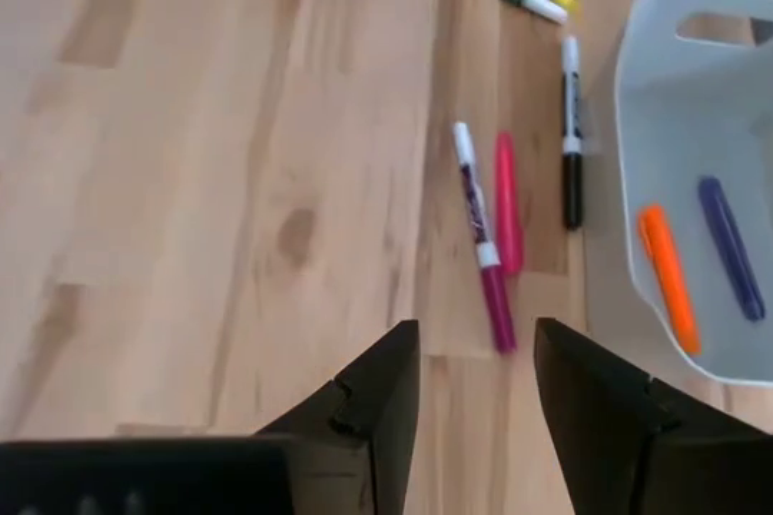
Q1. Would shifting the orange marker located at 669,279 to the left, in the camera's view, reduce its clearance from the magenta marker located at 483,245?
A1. Yes.

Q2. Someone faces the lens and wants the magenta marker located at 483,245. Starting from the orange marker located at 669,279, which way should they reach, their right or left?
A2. Right.

